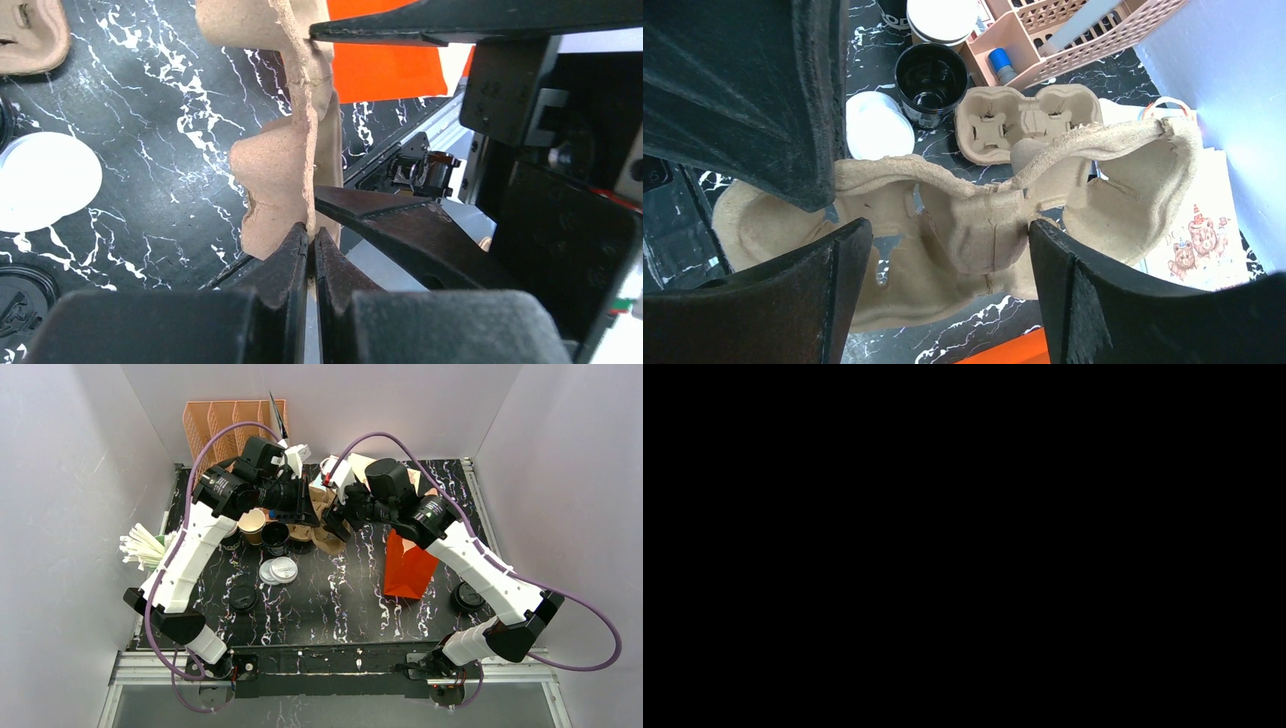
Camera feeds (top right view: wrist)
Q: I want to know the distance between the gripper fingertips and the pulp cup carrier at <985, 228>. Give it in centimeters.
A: 2.0
